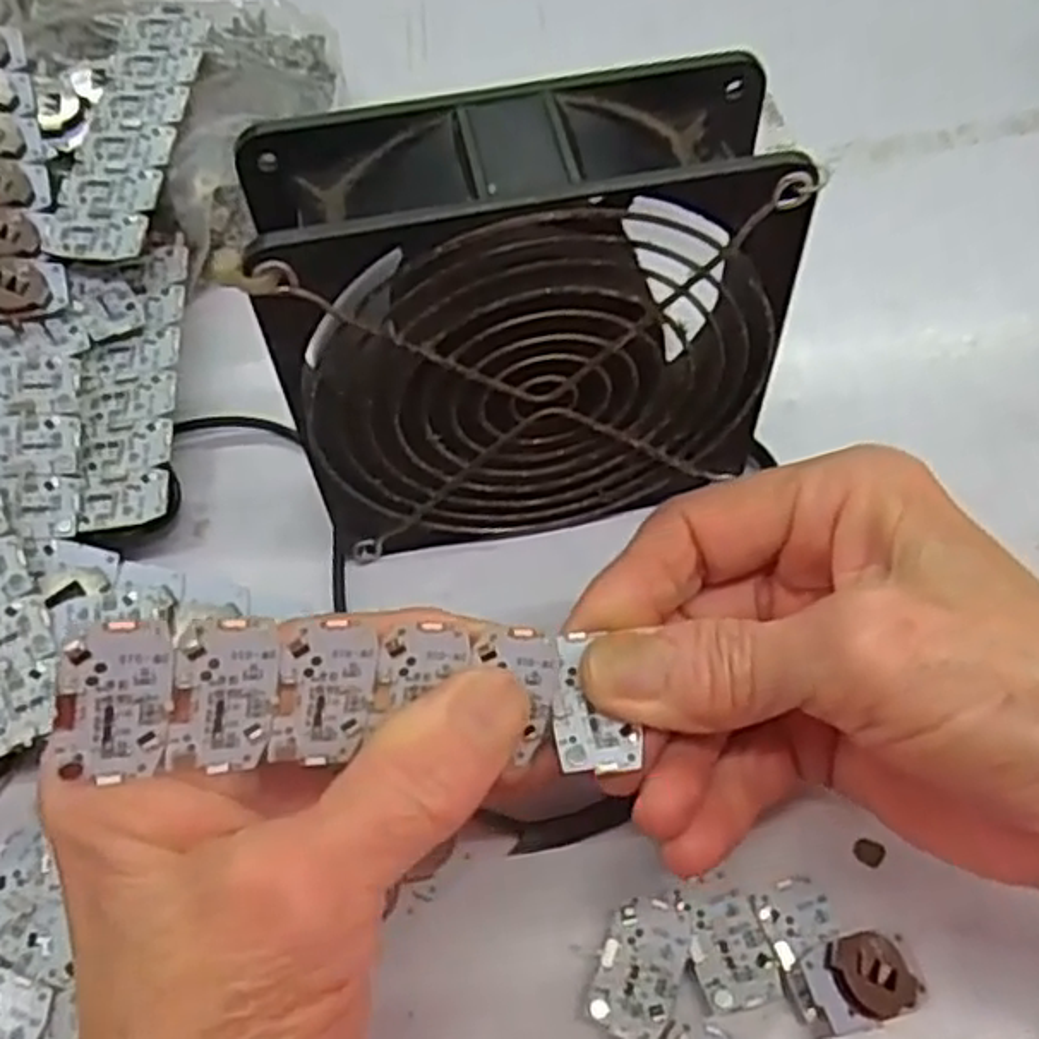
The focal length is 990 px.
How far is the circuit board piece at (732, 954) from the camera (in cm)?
22.3
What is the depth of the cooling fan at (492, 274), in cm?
25.1
